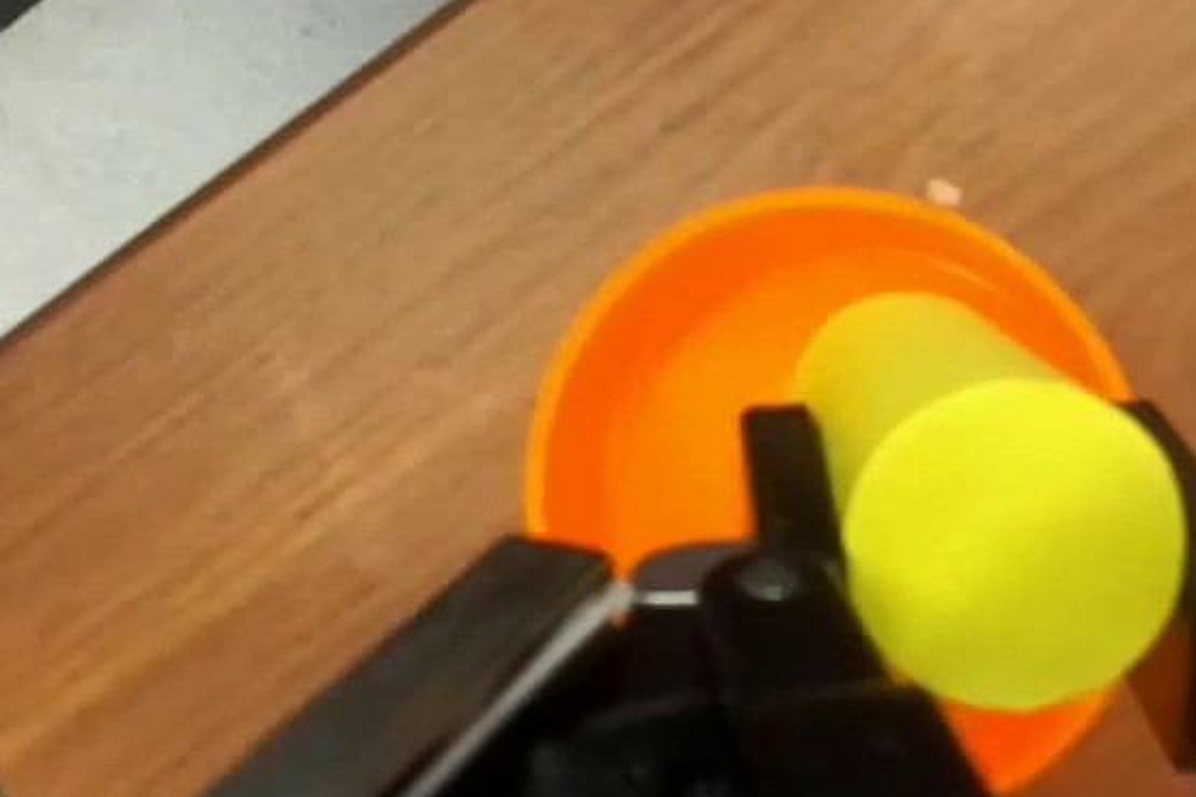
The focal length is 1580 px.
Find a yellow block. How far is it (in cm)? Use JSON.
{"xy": [1009, 500], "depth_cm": 13.7}
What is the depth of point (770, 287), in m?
0.24
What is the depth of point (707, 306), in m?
0.25
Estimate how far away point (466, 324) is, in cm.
26.4
